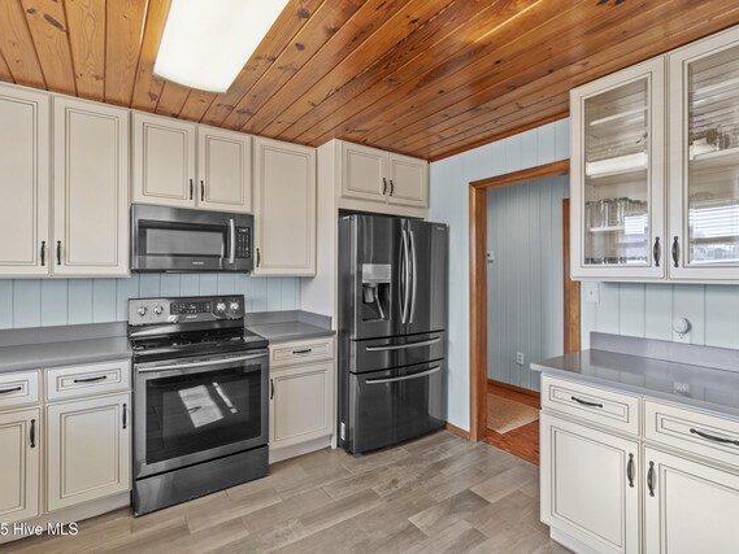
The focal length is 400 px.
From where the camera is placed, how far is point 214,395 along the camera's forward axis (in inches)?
96.8

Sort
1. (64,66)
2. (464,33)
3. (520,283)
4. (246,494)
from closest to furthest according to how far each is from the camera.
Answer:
(464,33) < (64,66) < (246,494) < (520,283)

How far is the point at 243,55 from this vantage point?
177 cm

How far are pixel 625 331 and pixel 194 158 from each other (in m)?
2.84

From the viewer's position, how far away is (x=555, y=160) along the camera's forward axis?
2570mm

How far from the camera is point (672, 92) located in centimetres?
176

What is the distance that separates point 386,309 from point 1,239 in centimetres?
227

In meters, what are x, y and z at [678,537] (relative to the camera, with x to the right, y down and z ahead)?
(1.19, 1.00, 1.53)

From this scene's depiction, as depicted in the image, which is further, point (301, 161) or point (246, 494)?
point (301, 161)

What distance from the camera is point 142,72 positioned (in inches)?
79.6

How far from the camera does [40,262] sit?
2.26 meters

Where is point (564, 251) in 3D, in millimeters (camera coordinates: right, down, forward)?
(1875, -250, 3845)

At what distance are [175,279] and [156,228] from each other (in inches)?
18.4

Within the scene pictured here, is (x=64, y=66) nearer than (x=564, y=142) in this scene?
Yes

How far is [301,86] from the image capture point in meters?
2.16

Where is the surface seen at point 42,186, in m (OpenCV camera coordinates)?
(-1.80, -0.50, 2.25)

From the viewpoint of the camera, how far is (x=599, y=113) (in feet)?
6.73

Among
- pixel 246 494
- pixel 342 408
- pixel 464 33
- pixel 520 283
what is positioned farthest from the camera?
pixel 520 283

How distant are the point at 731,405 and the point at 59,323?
11.1 ft

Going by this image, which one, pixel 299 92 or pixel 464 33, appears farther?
pixel 299 92

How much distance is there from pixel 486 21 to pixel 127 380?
8.13 ft

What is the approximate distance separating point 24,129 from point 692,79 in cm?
328

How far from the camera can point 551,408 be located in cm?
195
